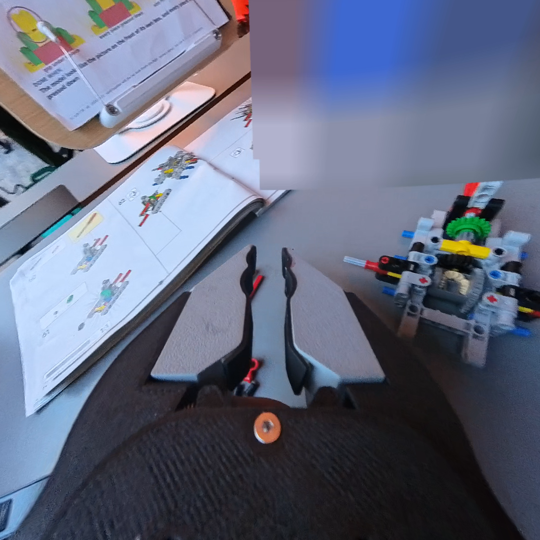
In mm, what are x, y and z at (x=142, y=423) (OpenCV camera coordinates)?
(-30, 36, 54)

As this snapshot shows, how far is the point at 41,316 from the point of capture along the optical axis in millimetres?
232

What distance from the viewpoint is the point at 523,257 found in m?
0.150

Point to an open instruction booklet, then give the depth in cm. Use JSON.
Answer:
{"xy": [117, 263], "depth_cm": 24.1}

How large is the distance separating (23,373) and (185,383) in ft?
0.822

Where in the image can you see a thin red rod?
(256, 285)

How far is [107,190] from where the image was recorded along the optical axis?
0.330 metres

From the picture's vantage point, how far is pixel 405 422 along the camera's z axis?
54 millimetres

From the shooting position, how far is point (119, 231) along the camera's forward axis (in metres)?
0.266

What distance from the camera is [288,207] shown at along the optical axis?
0.747ft

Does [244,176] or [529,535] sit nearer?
[529,535]

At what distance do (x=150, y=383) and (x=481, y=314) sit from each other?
0.168 meters

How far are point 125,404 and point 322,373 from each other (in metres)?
0.053

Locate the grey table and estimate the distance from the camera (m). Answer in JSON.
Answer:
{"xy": [321, 233], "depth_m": 0.203}

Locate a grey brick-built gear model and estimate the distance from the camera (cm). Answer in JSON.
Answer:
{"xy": [456, 277], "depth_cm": 14.1}

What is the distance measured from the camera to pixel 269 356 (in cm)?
16.3

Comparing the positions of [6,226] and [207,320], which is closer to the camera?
[207,320]

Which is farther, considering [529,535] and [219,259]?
[219,259]

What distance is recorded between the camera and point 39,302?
244 mm

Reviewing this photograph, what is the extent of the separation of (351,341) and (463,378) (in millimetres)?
109

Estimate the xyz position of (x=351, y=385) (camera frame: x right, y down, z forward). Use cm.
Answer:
(2.2, 3.2, 6.2)

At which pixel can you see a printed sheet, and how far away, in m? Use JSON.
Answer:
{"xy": [102, 52], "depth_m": 0.269}
